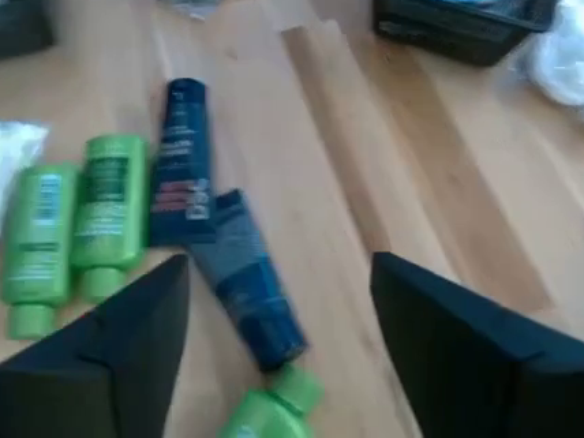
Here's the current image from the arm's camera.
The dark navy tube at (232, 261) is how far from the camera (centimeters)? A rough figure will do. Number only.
23

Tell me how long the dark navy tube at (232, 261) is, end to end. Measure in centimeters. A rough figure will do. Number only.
8

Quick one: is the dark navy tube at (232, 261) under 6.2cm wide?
Yes

